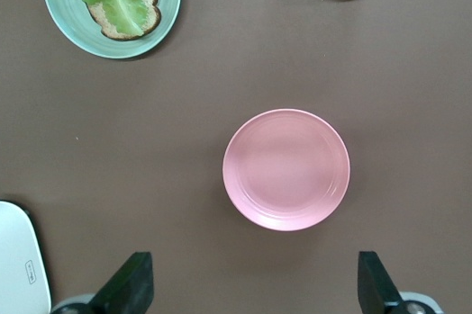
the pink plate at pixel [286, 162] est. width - 19.5 cm
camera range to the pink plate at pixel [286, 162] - 56.3 cm
